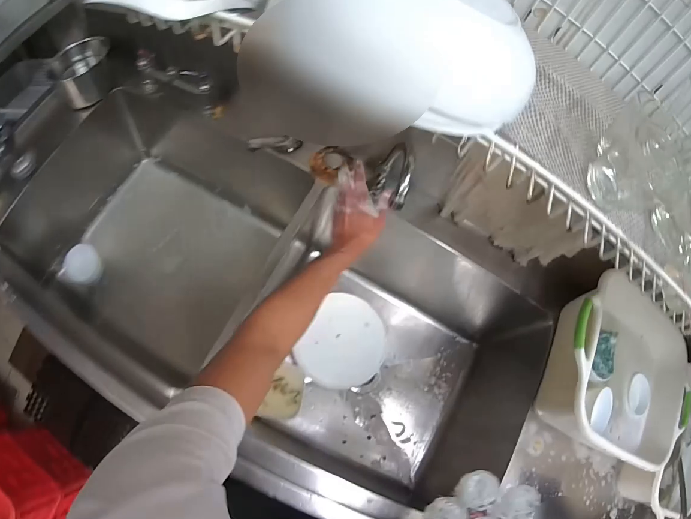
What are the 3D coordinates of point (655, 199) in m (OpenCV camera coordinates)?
(0.390, -0.082, 0.335)

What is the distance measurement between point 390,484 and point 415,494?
84 millimetres

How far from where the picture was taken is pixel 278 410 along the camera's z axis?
3.003 feet

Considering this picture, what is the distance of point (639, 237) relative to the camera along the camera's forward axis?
1.047 feet

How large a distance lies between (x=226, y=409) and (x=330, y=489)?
15.62 inches

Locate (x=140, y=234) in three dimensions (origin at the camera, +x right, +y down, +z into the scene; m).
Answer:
(-0.575, -0.078, 0.924)

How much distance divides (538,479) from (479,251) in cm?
54.8

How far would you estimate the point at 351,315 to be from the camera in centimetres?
100.3

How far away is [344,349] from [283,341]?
591mm

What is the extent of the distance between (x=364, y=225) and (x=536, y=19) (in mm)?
445

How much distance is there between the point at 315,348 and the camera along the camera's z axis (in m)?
0.976

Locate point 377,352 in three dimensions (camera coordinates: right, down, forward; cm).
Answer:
(9.3, 26.4, 102.1)

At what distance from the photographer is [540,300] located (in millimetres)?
778

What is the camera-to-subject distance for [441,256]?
111.6cm

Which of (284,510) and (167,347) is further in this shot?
(167,347)

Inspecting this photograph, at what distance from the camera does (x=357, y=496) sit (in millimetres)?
558

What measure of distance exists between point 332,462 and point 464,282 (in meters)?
0.667

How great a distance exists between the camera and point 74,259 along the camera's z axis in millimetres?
855

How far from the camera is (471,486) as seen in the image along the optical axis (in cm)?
42.1

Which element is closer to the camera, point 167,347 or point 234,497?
point 234,497
